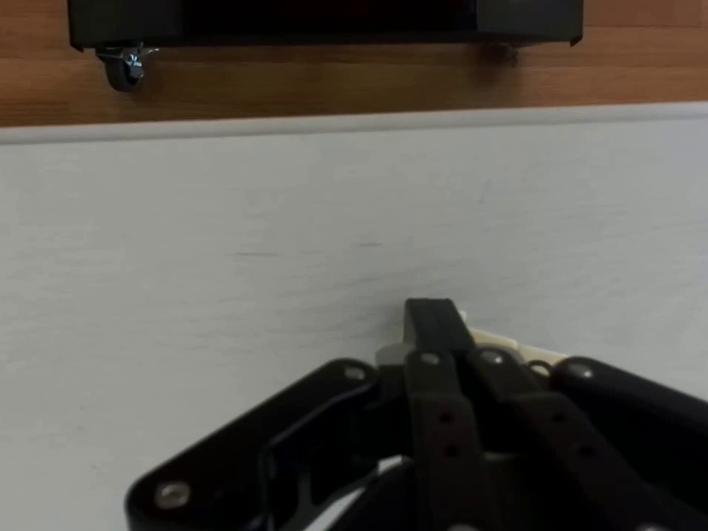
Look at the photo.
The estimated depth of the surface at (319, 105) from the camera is 77 cm.
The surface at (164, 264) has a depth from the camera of 18 cm.
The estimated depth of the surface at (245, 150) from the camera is 17 cm.
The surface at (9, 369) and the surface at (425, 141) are 16 cm apart.
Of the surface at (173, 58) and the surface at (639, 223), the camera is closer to the surface at (639, 223).
